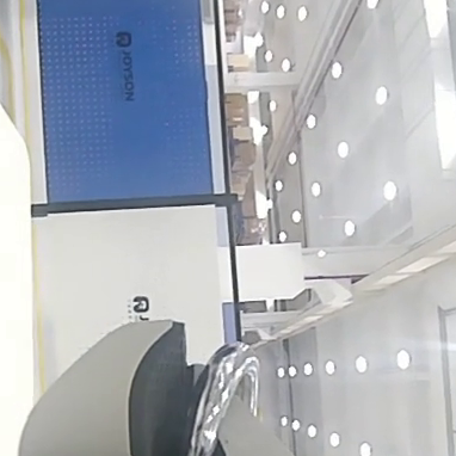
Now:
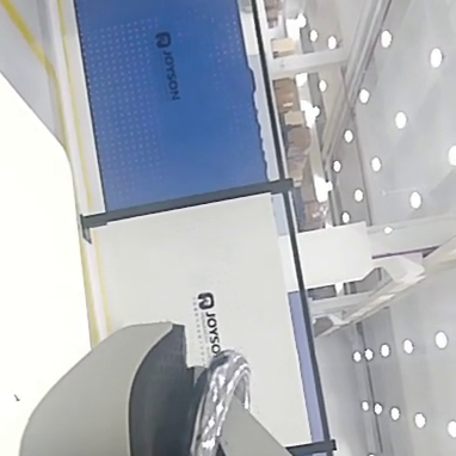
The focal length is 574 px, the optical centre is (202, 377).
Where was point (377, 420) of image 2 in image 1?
[294, 436]
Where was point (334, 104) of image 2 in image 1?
[282, 125]
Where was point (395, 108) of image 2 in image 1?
[339, 137]
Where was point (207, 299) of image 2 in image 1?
[142, 302]
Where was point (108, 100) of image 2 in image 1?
[61, 91]
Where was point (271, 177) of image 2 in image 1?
[216, 189]
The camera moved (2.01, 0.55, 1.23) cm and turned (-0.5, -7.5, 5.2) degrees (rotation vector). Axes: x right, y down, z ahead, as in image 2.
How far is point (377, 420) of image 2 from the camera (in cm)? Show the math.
In image 1: (294, 436)
Lens distortion: small
Without the rotation = (294, 436) rotated by (0.5, 7.5, -5.2) degrees = (378, 420)
Disparity in x = 378 − 377 = 1 px, too small to triangulate
Depth by eye ≈ 694.6 cm
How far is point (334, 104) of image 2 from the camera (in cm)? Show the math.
In image 1: (282, 125)
Lens distortion: small
Without the rotation = (282, 125) rotated by (0.5, 7.5, -5.2) degrees = (336, 103)
Disparity in x = 336 − 334 = 2 px, too small to triangulate
Depth by eye ≈ 662.1 cm
